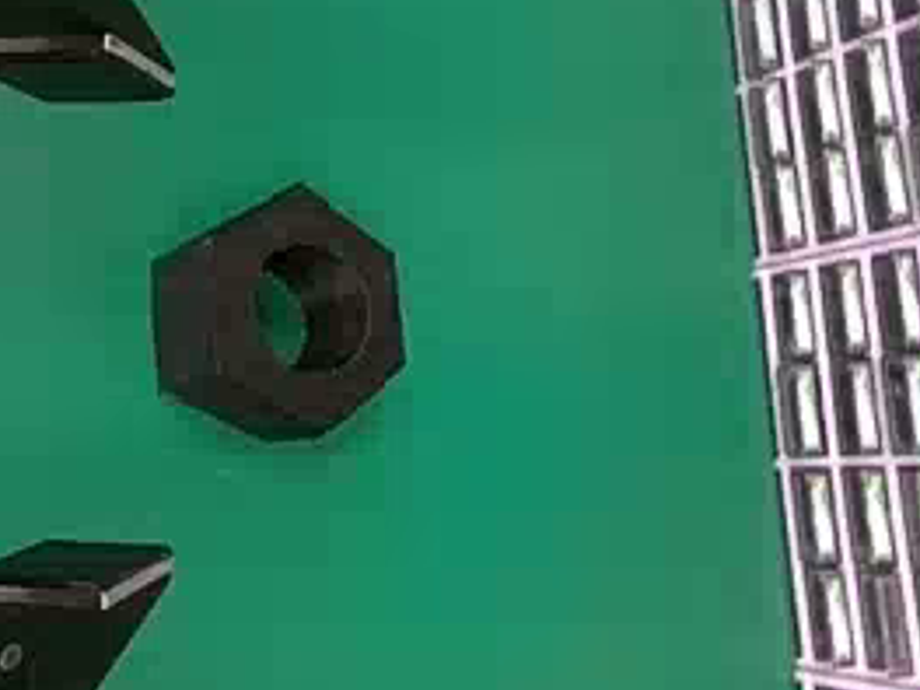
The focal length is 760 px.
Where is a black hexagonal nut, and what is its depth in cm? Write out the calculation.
Location: (292, 239)
Edges: (162, 387), (394, 263)
Span in the image = sqrt((394 - 162)^2 + (387 - 263)^2) = 263 px
True span ≈ 10.1 cm
Depth = focal length * true span / span in the image = 760 * 10.1 / 263 = 29.2 cm
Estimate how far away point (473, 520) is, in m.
0.397
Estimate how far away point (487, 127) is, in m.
0.448
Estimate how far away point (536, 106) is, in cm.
48.3
